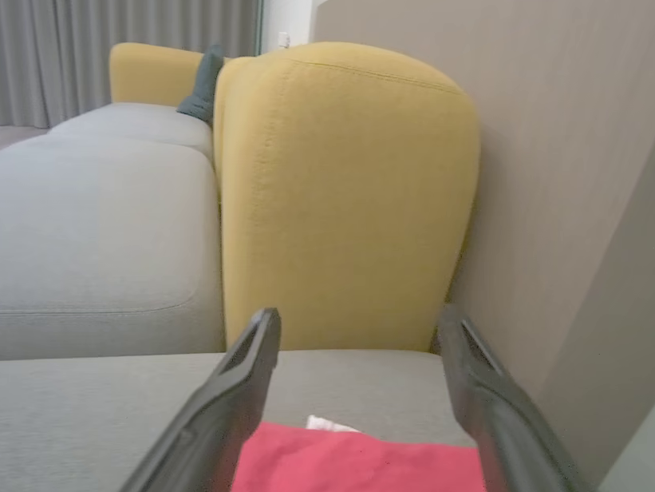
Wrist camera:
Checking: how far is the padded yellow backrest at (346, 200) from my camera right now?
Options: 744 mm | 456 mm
456 mm
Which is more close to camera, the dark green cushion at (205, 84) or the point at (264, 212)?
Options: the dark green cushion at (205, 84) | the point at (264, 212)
the point at (264, 212)
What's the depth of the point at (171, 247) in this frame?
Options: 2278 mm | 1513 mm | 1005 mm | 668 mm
668 mm
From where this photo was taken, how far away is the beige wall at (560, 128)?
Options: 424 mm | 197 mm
424 mm
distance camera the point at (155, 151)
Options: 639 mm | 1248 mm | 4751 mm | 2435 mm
1248 mm
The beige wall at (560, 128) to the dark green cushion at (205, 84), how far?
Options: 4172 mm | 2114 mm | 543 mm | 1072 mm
2114 mm
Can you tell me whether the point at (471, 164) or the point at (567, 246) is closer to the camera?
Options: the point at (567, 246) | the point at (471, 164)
the point at (567, 246)
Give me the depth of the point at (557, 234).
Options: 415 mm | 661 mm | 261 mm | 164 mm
415 mm
